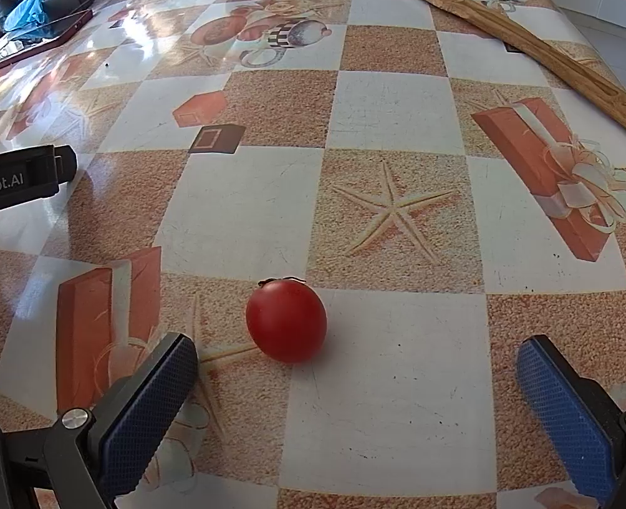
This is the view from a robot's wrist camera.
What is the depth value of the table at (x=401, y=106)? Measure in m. 0.175 m.
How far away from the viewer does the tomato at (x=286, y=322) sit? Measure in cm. 10.3 cm.
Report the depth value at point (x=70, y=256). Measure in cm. 14.4 cm.
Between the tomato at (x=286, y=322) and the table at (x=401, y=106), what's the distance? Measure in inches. 4.9 in.
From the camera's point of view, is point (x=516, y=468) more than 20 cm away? No.
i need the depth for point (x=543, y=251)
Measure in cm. 12.5 cm.
